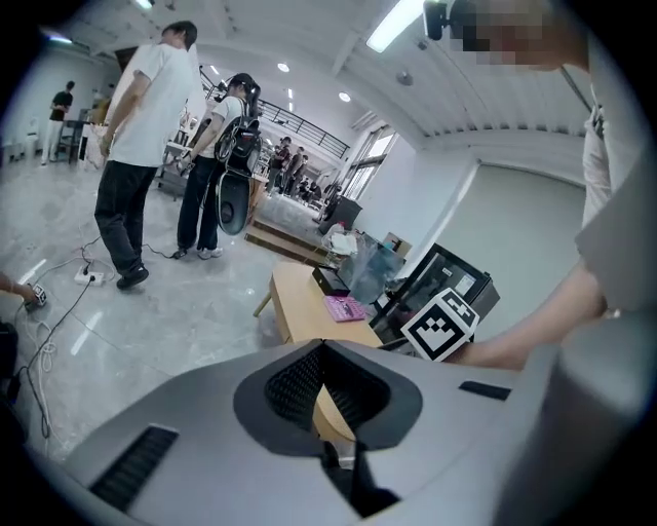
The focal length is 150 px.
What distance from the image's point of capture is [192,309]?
79.9 centimetres

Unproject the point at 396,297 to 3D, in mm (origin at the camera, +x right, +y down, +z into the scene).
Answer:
(476, 241, 985)

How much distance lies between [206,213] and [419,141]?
335.3cm

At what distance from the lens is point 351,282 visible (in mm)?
2004

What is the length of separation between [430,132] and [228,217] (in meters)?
3.271

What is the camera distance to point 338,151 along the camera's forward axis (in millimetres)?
6005

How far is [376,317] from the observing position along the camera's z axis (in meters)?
1.082

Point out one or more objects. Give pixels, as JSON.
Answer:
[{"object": "ceiling strip lights", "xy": [395, 26]}]

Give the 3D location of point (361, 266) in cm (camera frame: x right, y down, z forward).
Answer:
(44.3, 5.9, 191.2)

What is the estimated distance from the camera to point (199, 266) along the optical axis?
1.126 m

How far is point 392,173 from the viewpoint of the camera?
2.901 m

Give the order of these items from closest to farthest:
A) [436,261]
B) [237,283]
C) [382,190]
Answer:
[436,261], [237,283], [382,190]

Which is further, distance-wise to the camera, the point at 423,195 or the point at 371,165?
the point at 371,165

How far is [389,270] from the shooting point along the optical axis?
1935 mm

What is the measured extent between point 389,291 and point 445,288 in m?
0.801

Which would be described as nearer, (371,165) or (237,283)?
(237,283)

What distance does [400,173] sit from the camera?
264.7 centimetres

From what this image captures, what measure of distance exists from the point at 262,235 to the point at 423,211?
230.7 centimetres
